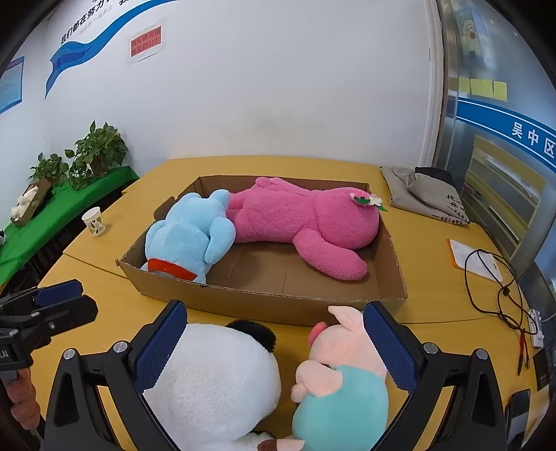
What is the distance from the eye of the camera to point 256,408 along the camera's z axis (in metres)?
0.140

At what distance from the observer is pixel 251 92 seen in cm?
75.8

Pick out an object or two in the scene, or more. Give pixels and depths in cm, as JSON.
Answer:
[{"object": "pig plush", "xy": [344, 368], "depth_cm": 16.3}, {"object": "pink plush", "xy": [299, 222], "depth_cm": 36.6}, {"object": "blue plush", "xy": [191, 236], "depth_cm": 30.8}]

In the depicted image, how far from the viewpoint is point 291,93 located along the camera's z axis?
2.420 feet

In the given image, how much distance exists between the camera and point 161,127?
0.904 meters

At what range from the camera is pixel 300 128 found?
832 millimetres

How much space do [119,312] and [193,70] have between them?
1.005m

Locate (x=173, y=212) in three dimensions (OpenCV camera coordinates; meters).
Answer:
(-0.184, -0.049, 0.355)

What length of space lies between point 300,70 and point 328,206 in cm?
70.1

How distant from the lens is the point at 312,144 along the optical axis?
0.867 meters

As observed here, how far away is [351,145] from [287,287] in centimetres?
76.2

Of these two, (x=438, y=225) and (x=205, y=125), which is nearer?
(x=438, y=225)

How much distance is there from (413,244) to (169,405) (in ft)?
1.746

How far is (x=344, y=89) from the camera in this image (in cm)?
68.1

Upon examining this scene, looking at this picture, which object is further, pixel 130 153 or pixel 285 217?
pixel 130 153

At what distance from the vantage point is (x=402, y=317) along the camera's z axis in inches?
11.45

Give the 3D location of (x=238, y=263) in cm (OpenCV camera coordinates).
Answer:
(-6.8, 4.5, 38.9)

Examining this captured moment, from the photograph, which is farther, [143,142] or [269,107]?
[143,142]
